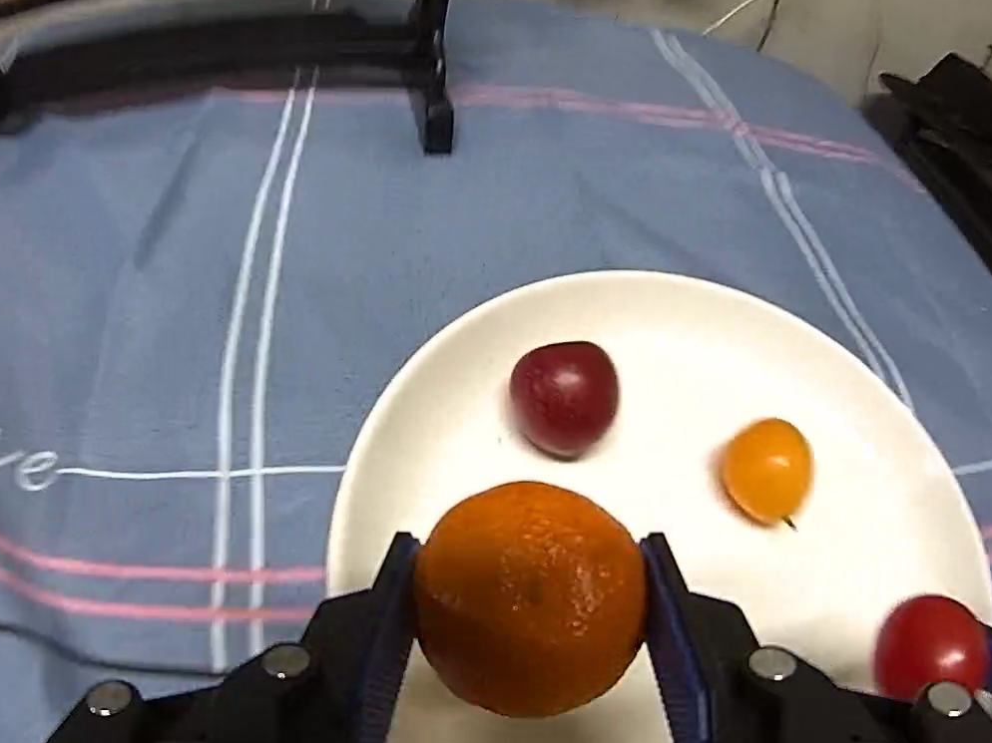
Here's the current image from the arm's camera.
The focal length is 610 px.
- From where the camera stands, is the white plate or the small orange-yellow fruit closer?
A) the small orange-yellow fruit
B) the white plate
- A
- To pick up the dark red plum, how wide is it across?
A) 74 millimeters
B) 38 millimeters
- B
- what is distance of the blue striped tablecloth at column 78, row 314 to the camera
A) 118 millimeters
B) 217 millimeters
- B
